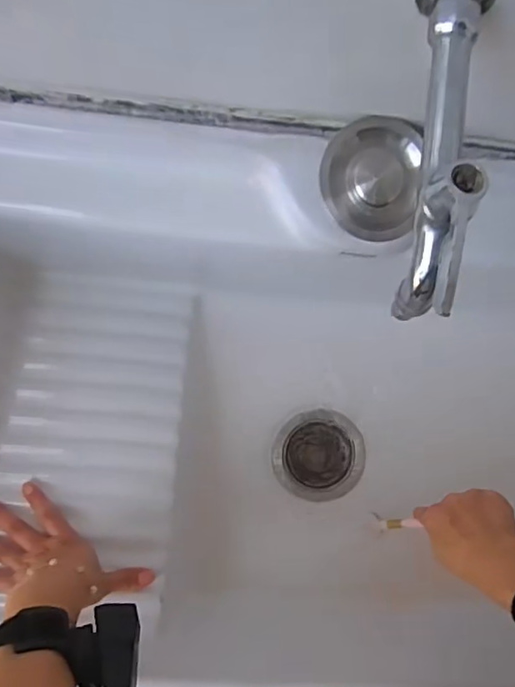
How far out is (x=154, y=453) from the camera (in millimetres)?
594

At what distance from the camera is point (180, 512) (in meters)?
0.580

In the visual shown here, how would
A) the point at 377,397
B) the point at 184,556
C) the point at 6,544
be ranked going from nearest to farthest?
the point at 6,544, the point at 184,556, the point at 377,397

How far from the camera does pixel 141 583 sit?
0.525 metres

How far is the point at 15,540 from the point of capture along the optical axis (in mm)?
523

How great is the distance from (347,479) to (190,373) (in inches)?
8.66

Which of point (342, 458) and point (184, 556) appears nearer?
point (184, 556)

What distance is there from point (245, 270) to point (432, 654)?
0.451 meters

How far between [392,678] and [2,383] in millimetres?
493

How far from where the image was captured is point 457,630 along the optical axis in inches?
20.44

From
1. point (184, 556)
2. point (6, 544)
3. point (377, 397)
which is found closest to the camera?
point (6, 544)

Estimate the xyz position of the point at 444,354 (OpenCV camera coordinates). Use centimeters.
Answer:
(20.7, 1.3, 62.1)

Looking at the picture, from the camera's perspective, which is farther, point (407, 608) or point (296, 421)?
point (296, 421)

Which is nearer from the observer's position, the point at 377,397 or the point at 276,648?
the point at 276,648

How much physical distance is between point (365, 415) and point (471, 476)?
141 mm

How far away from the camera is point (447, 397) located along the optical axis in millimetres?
624

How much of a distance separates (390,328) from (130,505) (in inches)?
13.16

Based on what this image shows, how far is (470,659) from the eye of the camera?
1.640 feet

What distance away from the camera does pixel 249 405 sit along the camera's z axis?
0.668 meters

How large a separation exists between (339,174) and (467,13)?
0.148 meters

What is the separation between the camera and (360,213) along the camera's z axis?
18.01 inches

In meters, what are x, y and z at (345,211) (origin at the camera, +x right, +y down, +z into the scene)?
(0.069, -0.098, 0.460)

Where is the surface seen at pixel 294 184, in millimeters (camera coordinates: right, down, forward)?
(31, -118, 470)
